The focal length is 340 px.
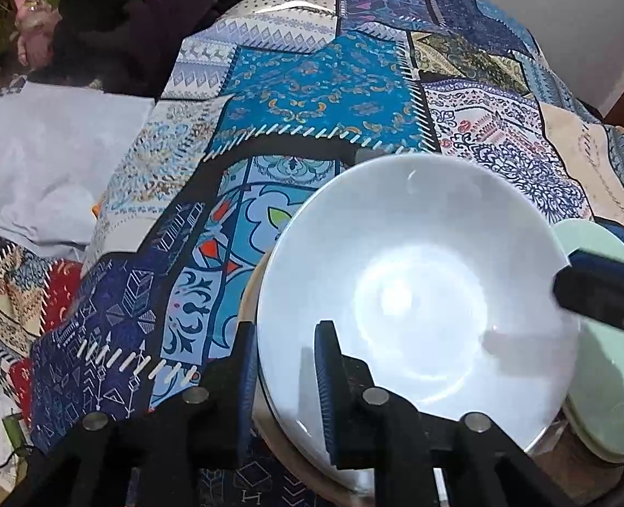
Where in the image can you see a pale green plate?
(617,376)

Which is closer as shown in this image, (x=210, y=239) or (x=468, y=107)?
(x=210, y=239)

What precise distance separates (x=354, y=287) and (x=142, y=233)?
15.9cm

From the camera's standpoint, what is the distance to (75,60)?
400 millimetres

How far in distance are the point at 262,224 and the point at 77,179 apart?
35.0cm

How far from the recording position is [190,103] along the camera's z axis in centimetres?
38.3

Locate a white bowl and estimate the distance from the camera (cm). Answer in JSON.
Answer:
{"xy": [415, 300], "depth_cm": 15.5}

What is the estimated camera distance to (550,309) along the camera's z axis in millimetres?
126

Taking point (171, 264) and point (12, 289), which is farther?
point (12, 289)

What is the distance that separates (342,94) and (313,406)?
293 millimetres

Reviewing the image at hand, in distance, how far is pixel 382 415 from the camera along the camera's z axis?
7.1 centimetres

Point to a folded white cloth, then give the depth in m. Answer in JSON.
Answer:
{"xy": [34, 163], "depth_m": 0.360}

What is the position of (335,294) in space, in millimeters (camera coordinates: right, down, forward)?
(10, 18, 142)

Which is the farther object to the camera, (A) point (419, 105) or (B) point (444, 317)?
(A) point (419, 105)

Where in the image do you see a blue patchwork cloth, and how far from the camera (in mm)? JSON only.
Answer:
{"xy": [317, 87], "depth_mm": 311}

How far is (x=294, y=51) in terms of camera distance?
0.430m

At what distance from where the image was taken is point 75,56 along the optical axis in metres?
0.392

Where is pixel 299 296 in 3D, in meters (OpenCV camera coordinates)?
(-0.005, 0.016, 0.128)

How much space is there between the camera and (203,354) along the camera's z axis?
0.543 feet

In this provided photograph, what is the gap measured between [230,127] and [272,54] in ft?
0.692

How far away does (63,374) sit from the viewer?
0.560ft
